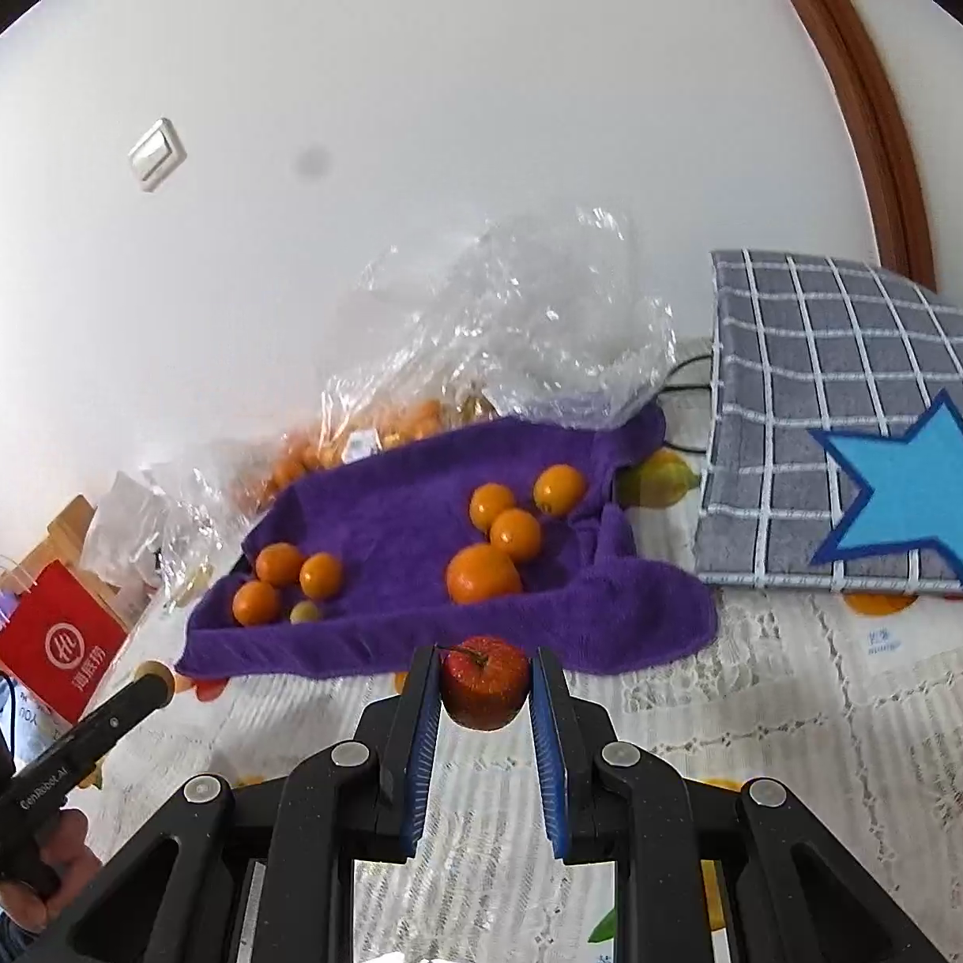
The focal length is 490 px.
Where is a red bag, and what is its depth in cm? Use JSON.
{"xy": [73, 657], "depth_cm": 63.6}
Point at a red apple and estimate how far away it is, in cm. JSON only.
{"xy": [482, 671], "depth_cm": 10.9}
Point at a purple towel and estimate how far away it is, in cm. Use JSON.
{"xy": [609, 611], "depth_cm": 21.0}
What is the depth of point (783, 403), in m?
0.27
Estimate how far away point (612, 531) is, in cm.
24.1
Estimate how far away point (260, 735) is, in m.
0.28
